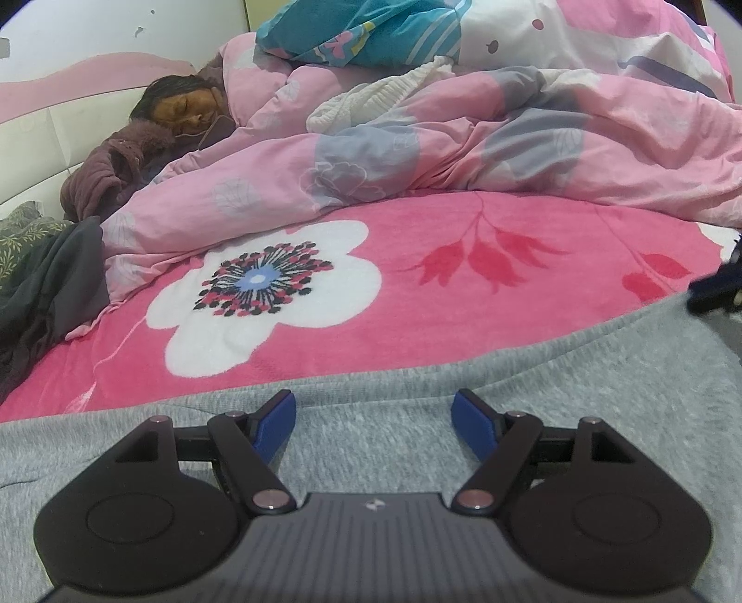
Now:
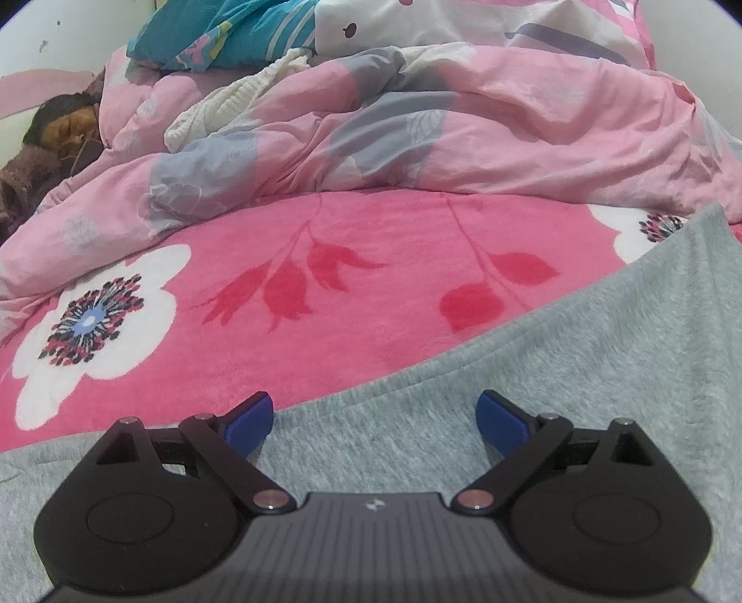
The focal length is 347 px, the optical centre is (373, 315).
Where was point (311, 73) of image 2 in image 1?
[462, 80]
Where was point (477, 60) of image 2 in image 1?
[604, 87]
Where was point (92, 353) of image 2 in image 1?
[276, 306]
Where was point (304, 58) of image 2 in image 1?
[449, 66]
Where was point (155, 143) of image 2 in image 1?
[296, 127]
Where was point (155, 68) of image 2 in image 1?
[284, 58]
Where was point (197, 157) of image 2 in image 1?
[361, 142]
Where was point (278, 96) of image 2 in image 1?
[433, 98]
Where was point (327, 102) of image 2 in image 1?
[477, 110]
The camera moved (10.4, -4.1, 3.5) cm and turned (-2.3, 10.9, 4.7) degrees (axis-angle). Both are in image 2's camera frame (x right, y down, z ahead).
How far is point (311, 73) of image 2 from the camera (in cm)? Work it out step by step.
In image 1: (462, 80)
Lens distortion: too large to triangulate
Depth by eye ~ 37.6 cm
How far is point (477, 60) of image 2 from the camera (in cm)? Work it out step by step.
In image 1: (604, 87)
Lens distortion: too large to triangulate
Depth by eye ~ 33.9 cm
